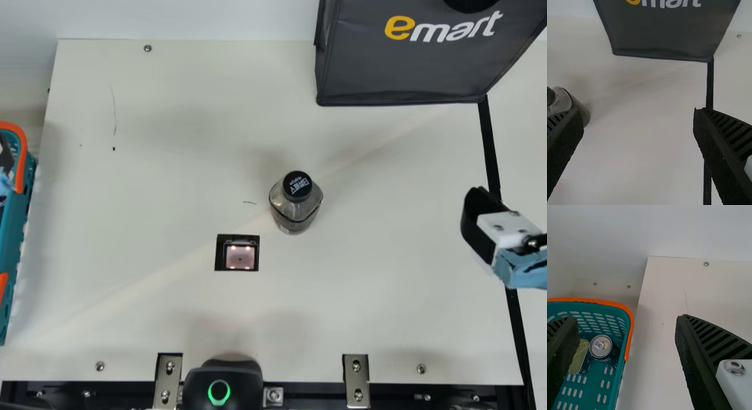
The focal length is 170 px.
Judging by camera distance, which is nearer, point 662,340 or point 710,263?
point 662,340

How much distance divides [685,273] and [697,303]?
0.322 ft

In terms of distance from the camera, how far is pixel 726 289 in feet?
1.44

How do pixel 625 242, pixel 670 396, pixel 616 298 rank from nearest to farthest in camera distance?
1. pixel 670 396
2. pixel 625 242
3. pixel 616 298

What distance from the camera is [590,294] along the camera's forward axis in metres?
0.64

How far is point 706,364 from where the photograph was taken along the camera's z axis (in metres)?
0.08

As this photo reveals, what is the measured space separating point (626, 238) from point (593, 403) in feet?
1.55

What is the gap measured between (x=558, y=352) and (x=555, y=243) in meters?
0.55

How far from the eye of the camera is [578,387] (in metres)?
0.48

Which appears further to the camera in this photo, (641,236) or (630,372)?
(641,236)

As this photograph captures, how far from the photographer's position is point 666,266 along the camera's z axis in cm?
48.8

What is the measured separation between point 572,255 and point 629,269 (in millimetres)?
200

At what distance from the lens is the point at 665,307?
42.7 centimetres

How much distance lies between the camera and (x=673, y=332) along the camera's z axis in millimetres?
395

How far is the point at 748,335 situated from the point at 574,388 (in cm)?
48.1

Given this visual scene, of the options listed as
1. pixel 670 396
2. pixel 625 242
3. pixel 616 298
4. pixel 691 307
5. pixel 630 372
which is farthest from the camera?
pixel 616 298

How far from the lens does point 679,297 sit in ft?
1.44

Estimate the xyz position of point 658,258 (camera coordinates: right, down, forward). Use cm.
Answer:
(2.7, -14.8, 50.3)

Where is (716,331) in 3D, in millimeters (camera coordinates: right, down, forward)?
(36, 13, 94)

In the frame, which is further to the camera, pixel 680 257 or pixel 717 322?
pixel 680 257

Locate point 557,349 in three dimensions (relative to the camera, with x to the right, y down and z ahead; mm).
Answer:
(-46, 21, 80)

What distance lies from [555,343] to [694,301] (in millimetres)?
384

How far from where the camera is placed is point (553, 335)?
8.8 cm
